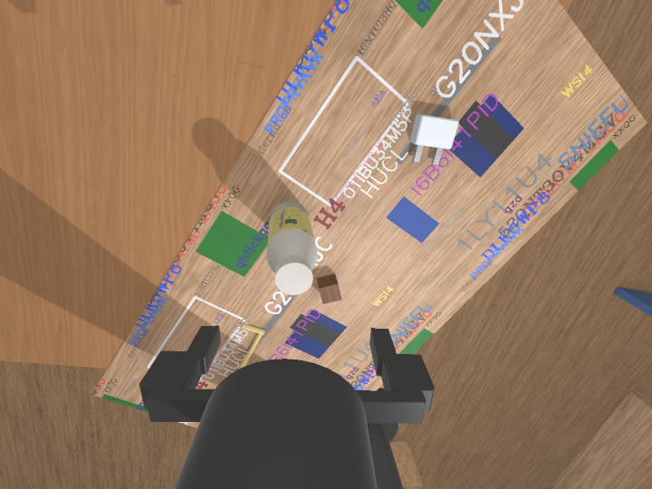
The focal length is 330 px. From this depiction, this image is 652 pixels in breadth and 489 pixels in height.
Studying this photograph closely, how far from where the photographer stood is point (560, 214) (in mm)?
1233

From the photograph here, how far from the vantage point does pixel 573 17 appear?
37.30 inches

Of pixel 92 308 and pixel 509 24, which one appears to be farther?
pixel 92 308

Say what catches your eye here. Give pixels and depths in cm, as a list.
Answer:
- hex key [254, 342]: 43.5 cm
- block [329, 289]: 39.2 cm
- bottle [292, 248]: 27.4 cm
- plug [433, 135]: 33.4 cm

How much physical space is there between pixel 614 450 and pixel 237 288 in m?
2.44

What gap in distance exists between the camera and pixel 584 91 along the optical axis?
0.35 metres

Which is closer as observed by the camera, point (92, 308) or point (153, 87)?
point (153, 87)

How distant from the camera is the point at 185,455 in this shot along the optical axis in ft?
5.10

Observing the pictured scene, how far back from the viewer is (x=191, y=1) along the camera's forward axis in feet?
0.91

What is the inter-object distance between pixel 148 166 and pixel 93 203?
7.2 cm

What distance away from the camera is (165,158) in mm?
329

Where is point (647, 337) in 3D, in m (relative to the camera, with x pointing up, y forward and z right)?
(-0.451, 1.606, 1.565)

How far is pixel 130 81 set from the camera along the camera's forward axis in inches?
11.70

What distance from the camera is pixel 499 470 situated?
6.451 feet

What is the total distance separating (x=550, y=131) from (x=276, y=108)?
0.983 feet

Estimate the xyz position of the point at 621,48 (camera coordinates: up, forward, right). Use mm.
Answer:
(594, 1001, 896)

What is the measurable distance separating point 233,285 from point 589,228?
1.44 meters

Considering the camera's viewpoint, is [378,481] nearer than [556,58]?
No
